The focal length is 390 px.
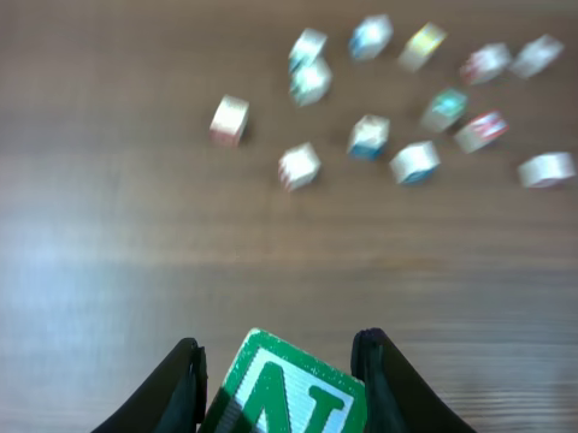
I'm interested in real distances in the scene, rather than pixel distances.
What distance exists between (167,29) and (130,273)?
1.022 ft

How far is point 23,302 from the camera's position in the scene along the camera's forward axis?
1.185ft

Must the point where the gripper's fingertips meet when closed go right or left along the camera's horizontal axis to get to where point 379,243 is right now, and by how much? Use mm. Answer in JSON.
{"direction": "right", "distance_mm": 102}

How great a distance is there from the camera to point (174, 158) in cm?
43.0

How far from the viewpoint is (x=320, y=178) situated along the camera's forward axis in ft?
1.457

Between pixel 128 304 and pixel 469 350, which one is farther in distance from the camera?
pixel 469 350

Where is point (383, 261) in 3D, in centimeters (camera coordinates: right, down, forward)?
(10.1, 4.8, 42.1)

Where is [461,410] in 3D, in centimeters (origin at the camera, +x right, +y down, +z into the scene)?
(16.8, 18.9, 38.0)

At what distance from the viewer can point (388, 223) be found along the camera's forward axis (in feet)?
1.434

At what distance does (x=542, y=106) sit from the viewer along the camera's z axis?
1.711 feet

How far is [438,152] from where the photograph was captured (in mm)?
477

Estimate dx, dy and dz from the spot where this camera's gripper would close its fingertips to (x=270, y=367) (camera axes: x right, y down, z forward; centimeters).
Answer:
(0.0, -0.2, -1.4)

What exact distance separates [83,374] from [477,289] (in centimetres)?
40.3

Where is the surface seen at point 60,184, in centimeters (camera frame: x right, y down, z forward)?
(-24.1, -3.4, 40.3)

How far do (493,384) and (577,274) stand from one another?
168 millimetres

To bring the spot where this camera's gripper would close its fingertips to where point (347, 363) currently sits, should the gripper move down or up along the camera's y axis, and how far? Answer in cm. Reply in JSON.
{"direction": "down", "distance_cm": 11.0}

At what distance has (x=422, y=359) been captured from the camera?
39.2 centimetres

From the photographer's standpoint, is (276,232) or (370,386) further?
(276,232)

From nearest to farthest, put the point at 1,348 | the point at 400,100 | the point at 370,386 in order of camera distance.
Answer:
the point at 370,386 < the point at 1,348 < the point at 400,100

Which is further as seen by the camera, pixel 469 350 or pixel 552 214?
pixel 552 214

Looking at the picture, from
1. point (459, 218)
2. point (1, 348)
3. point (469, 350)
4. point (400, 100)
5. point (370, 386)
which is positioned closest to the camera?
point (370, 386)

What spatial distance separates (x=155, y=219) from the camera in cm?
40.4

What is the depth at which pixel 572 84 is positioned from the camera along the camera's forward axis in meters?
0.541

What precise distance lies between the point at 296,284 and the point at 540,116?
1.298ft

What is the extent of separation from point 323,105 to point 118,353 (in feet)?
1.155

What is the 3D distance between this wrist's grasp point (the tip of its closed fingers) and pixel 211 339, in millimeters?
299

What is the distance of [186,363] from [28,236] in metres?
0.390
